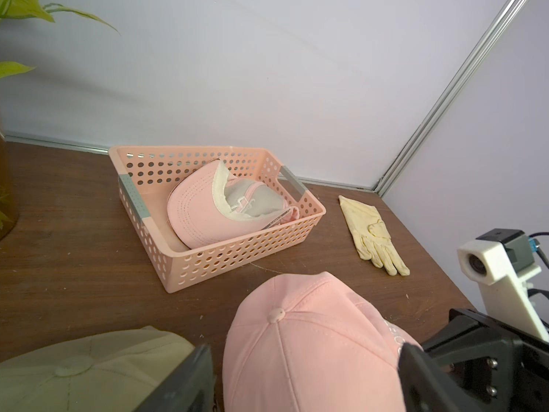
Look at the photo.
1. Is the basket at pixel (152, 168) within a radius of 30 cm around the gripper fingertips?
no
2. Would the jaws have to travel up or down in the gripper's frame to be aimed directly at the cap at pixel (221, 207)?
down
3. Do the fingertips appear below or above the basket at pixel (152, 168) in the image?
below
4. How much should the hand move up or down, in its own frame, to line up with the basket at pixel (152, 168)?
3.9 cm down
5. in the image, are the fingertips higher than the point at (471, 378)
yes
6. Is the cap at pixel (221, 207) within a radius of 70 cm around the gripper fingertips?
yes
